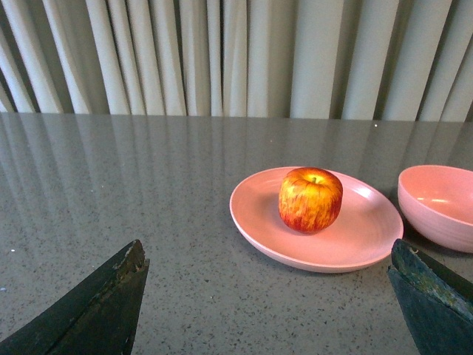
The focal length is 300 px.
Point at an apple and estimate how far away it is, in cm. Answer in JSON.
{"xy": [310, 198], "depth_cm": 29.9}
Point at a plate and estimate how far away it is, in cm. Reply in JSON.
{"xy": [355, 245], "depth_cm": 32.0}
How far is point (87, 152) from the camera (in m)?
0.545
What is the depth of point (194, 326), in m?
0.237
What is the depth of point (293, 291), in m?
0.269
